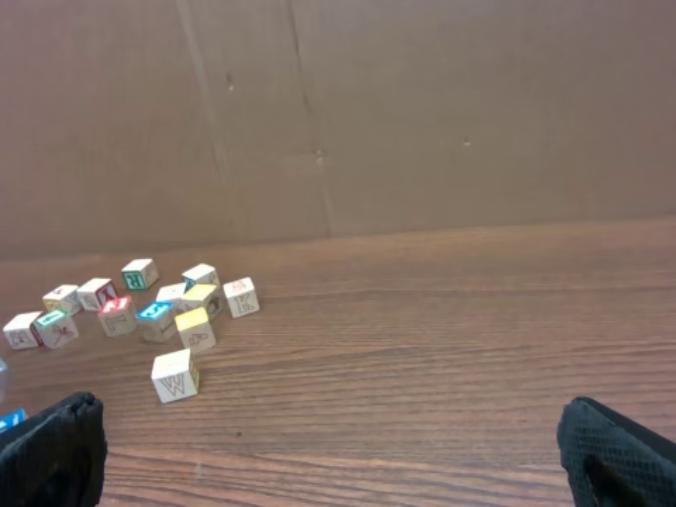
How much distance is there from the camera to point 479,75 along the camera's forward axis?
0.532 metres

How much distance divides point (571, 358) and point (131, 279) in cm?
51.2

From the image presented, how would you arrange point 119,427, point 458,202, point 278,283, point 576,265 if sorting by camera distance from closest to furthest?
point 119,427 → point 576,265 → point 278,283 → point 458,202

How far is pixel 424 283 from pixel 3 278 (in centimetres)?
67.0

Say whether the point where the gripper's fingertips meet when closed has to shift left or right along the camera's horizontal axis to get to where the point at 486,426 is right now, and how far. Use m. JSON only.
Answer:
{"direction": "right", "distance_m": 0.102}

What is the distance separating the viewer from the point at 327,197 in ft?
2.098

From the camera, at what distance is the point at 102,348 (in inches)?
19.20

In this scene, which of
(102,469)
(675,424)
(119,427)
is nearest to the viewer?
(102,469)

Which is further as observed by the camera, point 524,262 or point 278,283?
point 278,283

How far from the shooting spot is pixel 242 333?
47.2 centimetres

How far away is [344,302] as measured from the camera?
0.495 metres

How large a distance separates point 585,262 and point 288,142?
0.391 metres

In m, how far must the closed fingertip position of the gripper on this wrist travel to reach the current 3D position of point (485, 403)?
0.272

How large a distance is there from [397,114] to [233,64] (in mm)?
221

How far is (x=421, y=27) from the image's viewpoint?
0.523 m

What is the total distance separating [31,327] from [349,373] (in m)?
0.366

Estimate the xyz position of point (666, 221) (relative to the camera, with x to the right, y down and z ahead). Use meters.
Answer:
(0.395, -0.038, 0.539)

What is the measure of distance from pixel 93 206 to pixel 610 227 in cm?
74.8

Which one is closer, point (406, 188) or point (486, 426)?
point (486, 426)

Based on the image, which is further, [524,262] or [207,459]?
[524,262]

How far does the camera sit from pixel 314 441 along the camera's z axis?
1.076 feet

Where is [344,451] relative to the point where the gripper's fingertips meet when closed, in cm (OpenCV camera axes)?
(0.4, 10.3, 22.1)

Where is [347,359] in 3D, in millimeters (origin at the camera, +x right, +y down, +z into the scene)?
(8, 94, 405)

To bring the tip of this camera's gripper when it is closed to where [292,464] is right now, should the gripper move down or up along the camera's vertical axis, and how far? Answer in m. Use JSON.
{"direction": "down", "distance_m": 0.110}

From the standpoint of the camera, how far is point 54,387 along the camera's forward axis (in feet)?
1.429

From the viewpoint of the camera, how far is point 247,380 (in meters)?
0.401

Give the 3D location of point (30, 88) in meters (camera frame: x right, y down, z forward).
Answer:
(-0.449, -0.242, 0.664)
